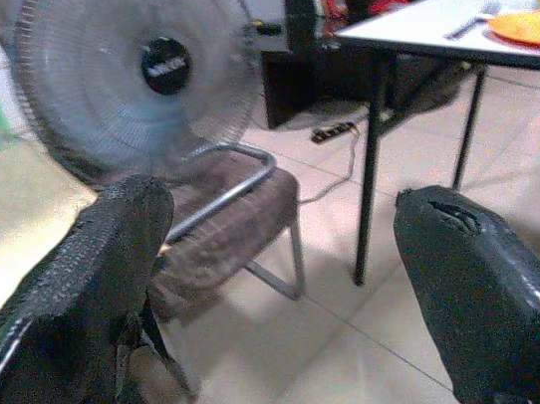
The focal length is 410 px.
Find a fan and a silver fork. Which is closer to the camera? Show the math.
Fan: at (135, 56), depth: about 65.5 cm
Silver fork: at (489, 10), depth: about 76.3 cm
Comparison: 65.5 < 76.3
Answer: fan
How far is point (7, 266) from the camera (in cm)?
31.7
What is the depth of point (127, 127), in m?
0.692
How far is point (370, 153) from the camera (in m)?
0.905
